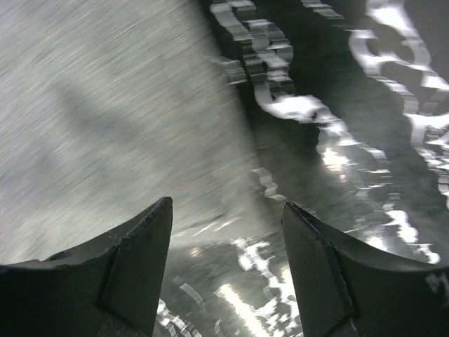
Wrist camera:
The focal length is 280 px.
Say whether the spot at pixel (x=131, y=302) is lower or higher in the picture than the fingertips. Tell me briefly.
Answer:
In the picture, the spot at pixel (x=131, y=302) appears lower than the fingertips.
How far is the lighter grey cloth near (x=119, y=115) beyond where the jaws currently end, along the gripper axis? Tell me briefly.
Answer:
Around 0.067 m forward.
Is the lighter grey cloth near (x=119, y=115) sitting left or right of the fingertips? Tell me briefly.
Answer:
I'd say left.
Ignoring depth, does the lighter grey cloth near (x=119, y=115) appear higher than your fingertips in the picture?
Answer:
Yes.
